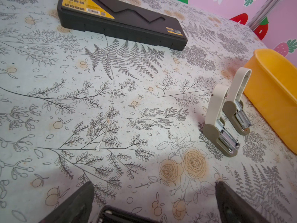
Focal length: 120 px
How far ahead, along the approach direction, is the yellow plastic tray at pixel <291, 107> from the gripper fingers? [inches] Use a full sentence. The yellow plastic tray at pixel <291, 107> lies ahead of the gripper tips, along the gripper axis, by 5.9 inches.
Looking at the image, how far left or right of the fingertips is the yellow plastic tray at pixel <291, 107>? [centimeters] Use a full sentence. The left/right gap between the gripper fingers and the yellow plastic tray at pixel <291, 107> measures 25.5 centimeters to the right.
